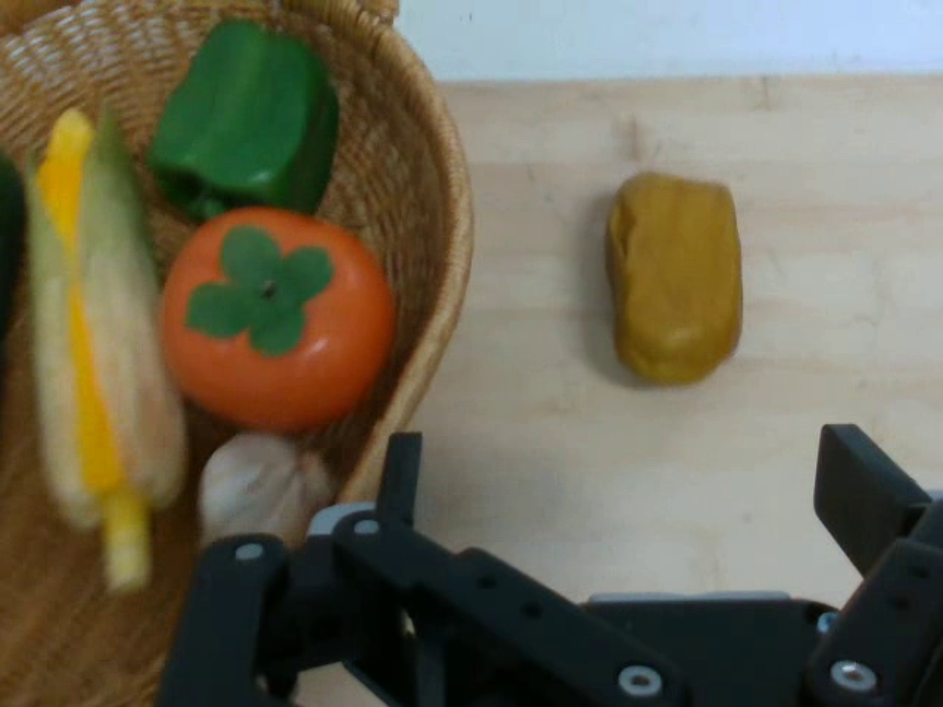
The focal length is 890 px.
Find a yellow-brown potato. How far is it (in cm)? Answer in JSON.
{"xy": [672, 239], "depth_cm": 35.8}
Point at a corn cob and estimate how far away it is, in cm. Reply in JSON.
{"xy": [109, 404], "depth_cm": 33.7}
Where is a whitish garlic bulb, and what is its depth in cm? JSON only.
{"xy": [260, 485], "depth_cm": 32.7}
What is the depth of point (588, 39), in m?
0.463
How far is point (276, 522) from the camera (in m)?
0.323
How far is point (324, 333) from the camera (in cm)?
32.6
